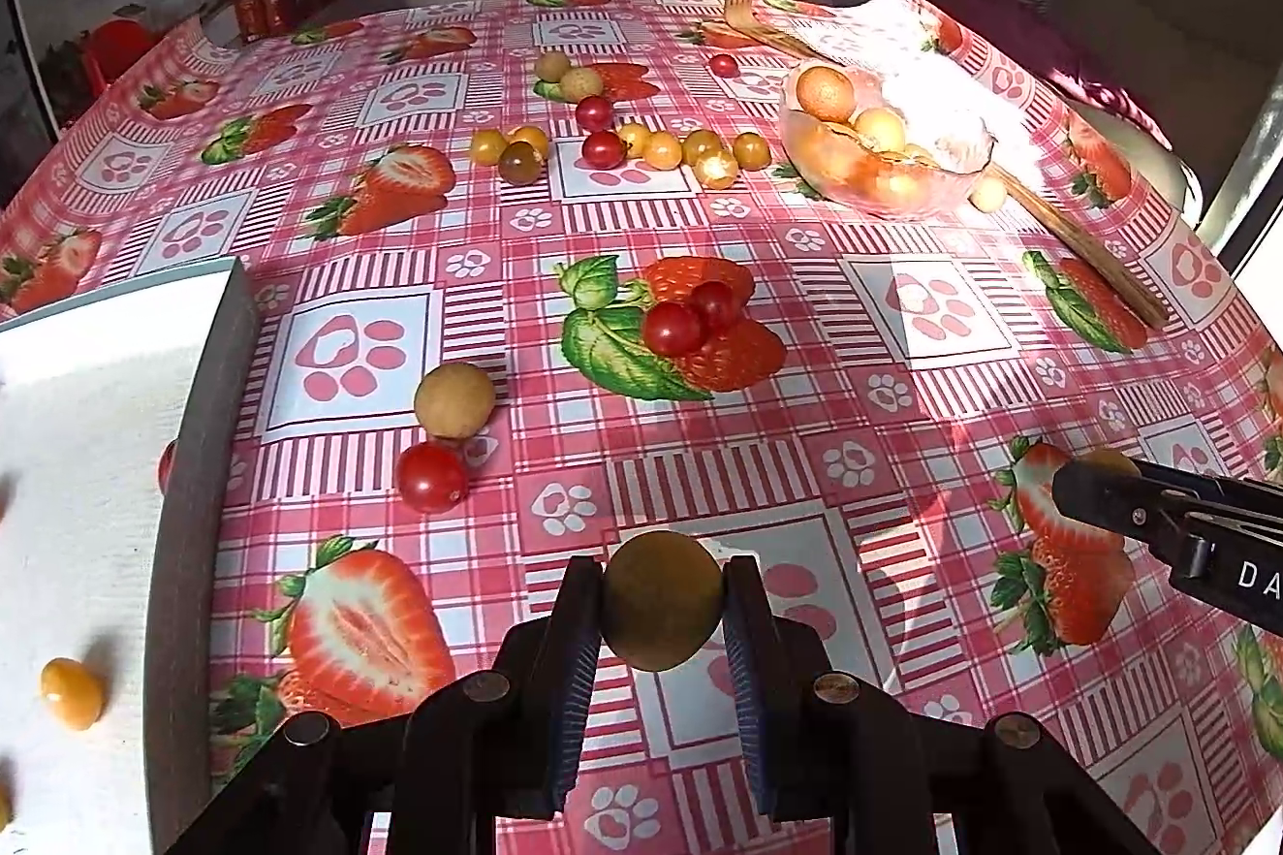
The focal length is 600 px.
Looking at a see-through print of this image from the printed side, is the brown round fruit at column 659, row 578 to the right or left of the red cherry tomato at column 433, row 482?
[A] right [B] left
A
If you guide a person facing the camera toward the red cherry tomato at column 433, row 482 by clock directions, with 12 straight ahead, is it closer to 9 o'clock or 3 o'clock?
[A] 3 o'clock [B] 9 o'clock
A
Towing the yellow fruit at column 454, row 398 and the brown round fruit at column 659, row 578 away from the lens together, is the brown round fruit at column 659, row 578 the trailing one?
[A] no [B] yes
B
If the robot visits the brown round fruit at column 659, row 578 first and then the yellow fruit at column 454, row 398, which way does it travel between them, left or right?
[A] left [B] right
A
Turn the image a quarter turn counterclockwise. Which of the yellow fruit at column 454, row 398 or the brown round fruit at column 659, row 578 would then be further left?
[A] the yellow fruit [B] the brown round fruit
A
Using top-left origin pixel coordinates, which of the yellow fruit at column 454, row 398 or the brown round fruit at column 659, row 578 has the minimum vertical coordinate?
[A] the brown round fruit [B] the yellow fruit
B
